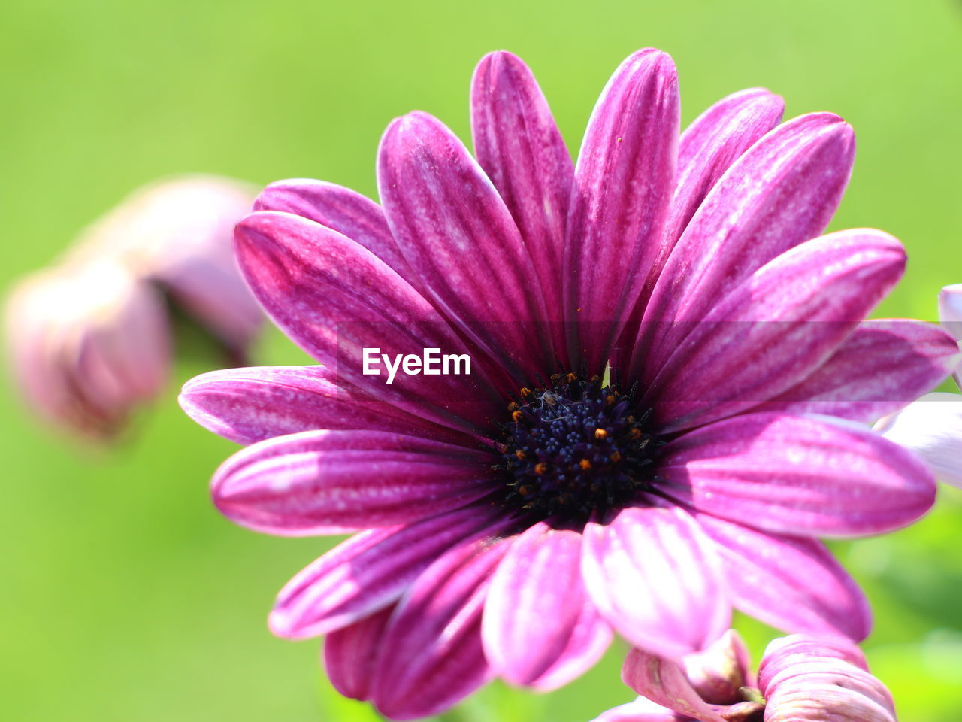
Give your best guess for how wide the flower disc florets at <574, 449> is. I need it in mm. Answer in JSON.

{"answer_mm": 12}

How long does the magenta petal at <621, 204> measure from end to end (mm)? Answer in JSON.

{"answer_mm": 25}

What's the distance from my viewpoint to the flower disc florets at <574, 449> (mm)? Answer in JSON.

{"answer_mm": 133}

